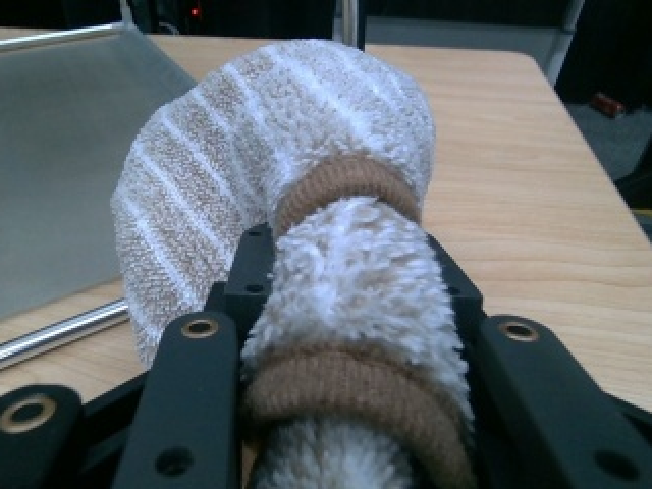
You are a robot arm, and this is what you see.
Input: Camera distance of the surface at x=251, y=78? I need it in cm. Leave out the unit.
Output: 12.0
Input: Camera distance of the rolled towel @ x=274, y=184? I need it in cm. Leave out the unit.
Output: 9.8
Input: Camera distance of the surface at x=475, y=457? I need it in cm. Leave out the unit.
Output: 6.5
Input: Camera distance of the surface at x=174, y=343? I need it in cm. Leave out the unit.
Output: 6.7
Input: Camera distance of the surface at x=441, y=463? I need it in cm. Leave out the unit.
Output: 6.0
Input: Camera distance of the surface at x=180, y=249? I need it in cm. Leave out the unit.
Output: 10.7
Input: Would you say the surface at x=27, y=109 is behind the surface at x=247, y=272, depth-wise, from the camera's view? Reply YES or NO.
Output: YES
